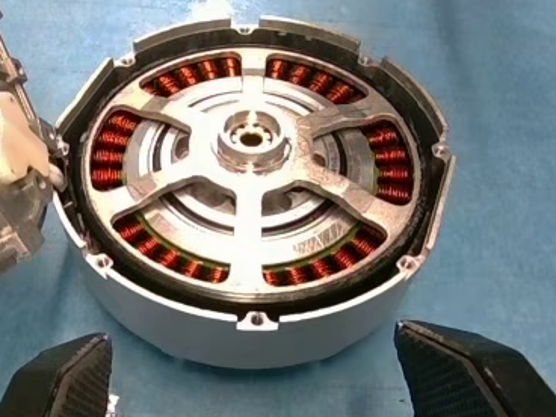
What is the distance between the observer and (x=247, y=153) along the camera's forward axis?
12.9 cm

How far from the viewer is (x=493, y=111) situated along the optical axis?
19.9 cm

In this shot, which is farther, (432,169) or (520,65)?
(520,65)

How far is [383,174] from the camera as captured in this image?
0.459 feet

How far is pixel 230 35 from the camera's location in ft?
0.527

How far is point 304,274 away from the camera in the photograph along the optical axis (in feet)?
0.402

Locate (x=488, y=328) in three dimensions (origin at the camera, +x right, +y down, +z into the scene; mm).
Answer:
(52, 30, 155)

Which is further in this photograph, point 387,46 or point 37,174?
point 387,46

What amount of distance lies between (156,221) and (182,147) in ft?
0.071

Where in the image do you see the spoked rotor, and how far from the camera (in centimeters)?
[251,188], 12.8 centimeters

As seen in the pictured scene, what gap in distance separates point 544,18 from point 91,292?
0.188 m

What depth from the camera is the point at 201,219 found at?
126mm

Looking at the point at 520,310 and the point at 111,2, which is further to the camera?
the point at 111,2

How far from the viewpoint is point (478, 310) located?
15.7 cm

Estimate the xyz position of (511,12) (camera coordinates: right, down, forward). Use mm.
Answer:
(81, -68, 229)

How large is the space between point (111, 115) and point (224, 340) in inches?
2.39

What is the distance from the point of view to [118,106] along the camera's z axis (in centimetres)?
14.0
